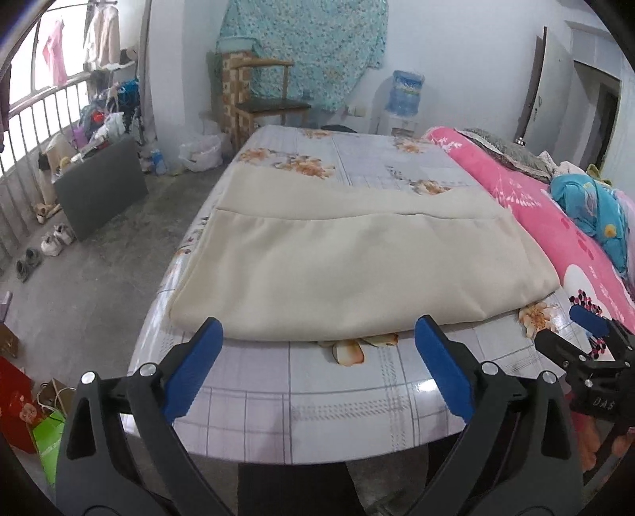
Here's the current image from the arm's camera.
The spot at x=418, y=336 or the wooden chair near x=270, y=103, which one's closer?
The spot at x=418, y=336, it seems.
How far back from the lens is the spot near x=337, y=401?
Its depth is about 17.1 cm.
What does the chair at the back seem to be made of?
The chair seems to be made mostly of wood.
Please report the distance between the lens and the spot at x=437, y=368.
8.5 cm or so.
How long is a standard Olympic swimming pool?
An Olympic swimming pool is 50 metres long.
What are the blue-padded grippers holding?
Nothing, they look empty
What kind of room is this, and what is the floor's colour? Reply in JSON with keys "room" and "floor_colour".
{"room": "bedroom or living space", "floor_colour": "grey"}
